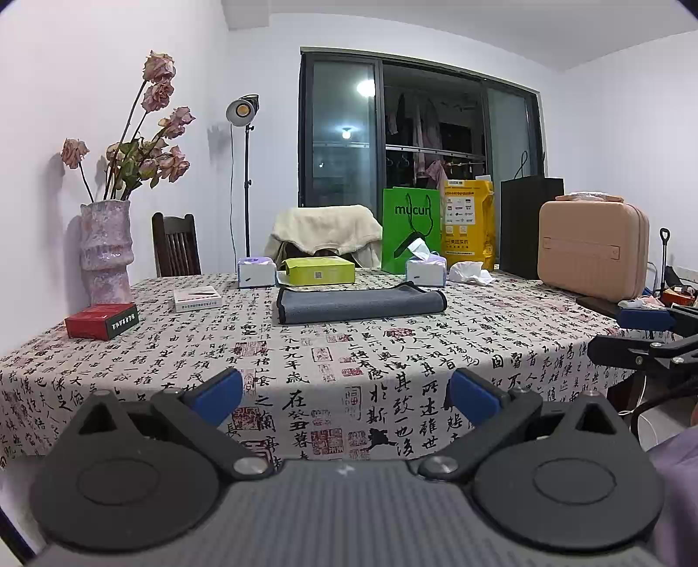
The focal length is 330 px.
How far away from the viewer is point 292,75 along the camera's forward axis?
2.088m

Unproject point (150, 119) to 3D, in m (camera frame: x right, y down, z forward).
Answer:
(-0.718, -0.623, 0.913)

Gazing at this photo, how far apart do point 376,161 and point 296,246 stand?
117.6cm

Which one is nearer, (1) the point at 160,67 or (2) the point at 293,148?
(1) the point at 160,67

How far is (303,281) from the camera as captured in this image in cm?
82.9

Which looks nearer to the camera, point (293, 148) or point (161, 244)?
point (161, 244)

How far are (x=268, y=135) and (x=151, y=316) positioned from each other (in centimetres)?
200.4

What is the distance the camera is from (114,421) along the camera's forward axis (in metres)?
0.064

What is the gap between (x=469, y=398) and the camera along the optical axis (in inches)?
4.66

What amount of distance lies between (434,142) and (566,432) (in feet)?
13.070

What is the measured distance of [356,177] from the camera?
2484 millimetres

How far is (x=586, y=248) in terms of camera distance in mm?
619

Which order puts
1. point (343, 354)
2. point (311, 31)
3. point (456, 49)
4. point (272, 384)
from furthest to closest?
point (456, 49) > point (311, 31) > point (343, 354) > point (272, 384)

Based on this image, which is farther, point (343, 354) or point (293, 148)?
point (293, 148)

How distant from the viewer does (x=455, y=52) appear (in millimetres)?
2261

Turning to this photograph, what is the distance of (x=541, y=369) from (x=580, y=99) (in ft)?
12.817

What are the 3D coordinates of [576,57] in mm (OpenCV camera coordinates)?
(2741, -2777, 2372)

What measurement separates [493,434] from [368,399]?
0.284 m

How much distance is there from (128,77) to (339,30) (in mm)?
2118

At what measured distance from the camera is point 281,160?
2210 mm

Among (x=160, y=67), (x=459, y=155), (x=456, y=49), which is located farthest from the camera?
(x=459, y=155)

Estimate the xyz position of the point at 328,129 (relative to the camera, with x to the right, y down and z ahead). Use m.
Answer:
(-0.145, -1.265, 2.347)

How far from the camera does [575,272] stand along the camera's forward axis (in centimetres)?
66.6
